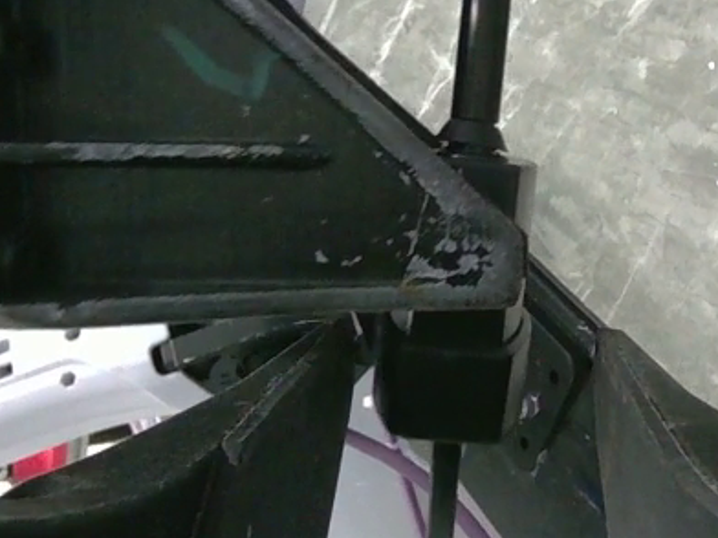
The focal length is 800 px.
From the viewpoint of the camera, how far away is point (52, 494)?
7.6 centimetres

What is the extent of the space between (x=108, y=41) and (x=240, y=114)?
0.021 m

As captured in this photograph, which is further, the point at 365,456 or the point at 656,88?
the point at 365,456

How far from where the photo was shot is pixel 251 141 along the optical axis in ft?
0.398

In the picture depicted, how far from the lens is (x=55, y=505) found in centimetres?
6.9

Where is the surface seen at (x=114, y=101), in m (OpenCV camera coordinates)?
(-0.034, -0.024, 0.121)

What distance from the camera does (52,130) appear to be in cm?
12.2

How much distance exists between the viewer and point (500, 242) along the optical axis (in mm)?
122

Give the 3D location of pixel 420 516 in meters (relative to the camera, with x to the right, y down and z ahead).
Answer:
(0.037, 0.143, 0.465)

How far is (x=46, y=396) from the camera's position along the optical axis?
1.111 feet

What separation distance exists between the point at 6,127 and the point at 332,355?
0.185 ft

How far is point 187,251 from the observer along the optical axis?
0.407ft

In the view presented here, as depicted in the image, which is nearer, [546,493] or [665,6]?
[665,6]

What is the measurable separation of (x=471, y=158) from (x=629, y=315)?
0.220 meters

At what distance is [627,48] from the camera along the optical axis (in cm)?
31.4

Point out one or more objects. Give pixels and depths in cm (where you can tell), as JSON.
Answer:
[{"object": "thin dark key", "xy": [442, 498]}, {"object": "padlock", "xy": [453, 346], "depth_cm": 13.1}]

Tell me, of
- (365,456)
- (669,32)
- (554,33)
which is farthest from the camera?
(365,456)

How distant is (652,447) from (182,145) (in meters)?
0.077
